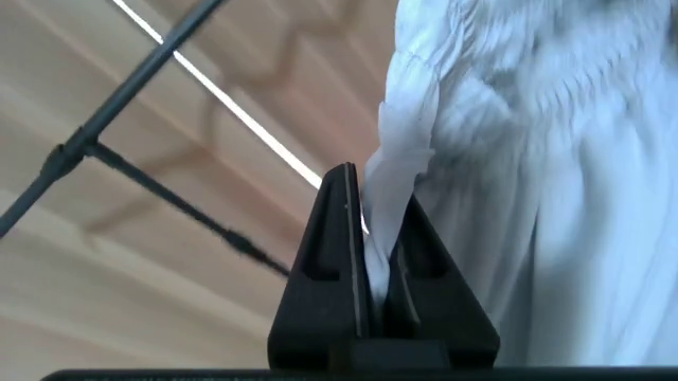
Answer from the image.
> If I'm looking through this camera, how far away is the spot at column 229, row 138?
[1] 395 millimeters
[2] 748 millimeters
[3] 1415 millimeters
[2]
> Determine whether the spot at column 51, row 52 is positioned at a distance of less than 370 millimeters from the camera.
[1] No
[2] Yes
[1]
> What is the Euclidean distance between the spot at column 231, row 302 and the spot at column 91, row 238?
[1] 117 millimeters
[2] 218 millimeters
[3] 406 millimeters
[3]
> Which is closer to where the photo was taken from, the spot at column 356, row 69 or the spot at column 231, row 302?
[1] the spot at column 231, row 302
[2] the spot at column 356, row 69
[2]
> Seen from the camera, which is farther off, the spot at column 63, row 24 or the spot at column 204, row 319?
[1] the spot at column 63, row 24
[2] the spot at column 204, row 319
[2]
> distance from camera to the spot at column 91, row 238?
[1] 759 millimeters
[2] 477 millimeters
[1]
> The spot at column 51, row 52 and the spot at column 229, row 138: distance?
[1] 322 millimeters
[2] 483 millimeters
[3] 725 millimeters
[1]
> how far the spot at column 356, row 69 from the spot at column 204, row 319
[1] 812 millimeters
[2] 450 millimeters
[1]
